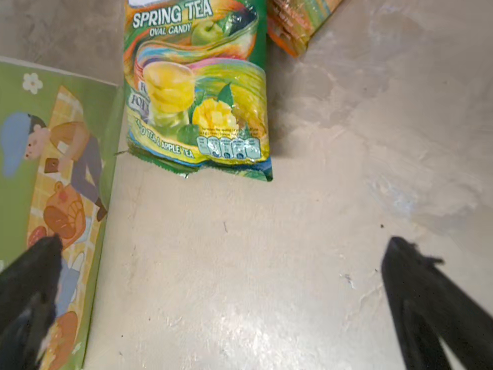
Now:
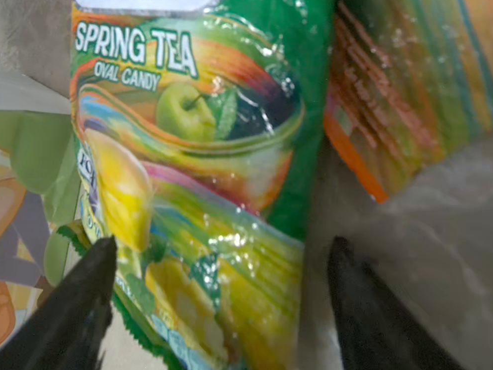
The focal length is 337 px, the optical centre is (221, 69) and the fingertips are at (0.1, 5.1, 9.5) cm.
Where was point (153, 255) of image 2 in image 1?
[197, 103]
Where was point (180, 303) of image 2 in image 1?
[213, 117]
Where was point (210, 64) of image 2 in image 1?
[218, 6]
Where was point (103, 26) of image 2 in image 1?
[152, 11]
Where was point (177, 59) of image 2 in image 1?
[201, 11]
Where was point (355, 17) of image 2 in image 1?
out of view
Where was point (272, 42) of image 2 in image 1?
out of view
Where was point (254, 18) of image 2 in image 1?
out of view
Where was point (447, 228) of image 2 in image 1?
[320, 62]
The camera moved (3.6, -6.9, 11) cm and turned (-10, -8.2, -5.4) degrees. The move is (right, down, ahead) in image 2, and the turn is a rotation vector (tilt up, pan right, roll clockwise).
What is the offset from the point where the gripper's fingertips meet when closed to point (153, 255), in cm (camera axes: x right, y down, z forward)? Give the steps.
In image 1: (197, 103)
Lens distortion: small
With the camera's turn undone = (197, 103) rotated by (10, 8.2, 5.4) degrees = (245, 44)
Parallax in y = 44 − 255 = -211 px
Pixels from centre = 44 − 69 = -25 px
Depth = (focal length × move down − pixels from centre × move ahead) / parallax = (337 × (-6.9) − (-25) × 11) / (-211) = (-2325.3 − (-275)) / (-211) = -2050.3 / (-211) = 9.7 cm
Right of the camera ≈ -2.0 cm
Down from the camera ≈ 5.0 cm
From the fingertips = (right, down, depth) − fingertips = (-2.0, 5.0, 9.7) − (0.1, 5.1, 9.5) = (-2.1, -0.1, 0.2) cm
Is that point where the fingertips would close? maybe
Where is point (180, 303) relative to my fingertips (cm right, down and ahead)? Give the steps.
In image 1: (213, 117)
Lens distortion: small
With the camera's turn undone = (213, 117) rotated by (10, 8.2, 5.4) degrees = (260, 59)
Parallax in y = 59 − 303 = -244 px
Pixels from centre = 59 − 69 = -10 px
Depth = (focal length × move down − pixels from centre × move ahead) / parallax = (337 × (-6.9) − (-10) × 11) / (-244) = (-2325.3 − (-110)) / (-244) = -2215.3 / (-244) = 9.1 cm
Right of the camera ≈ -1.1 cm
Down from the camera ≈ 5.9 cm
From the fingertips = (right, down, depth) − fingertips = (-1.1, 5.9, 9.1) − (0.1, 5.1, 9.5) = (-1.2, 0.8, -0.4) cm
Is that point where the fingertips would close? yes
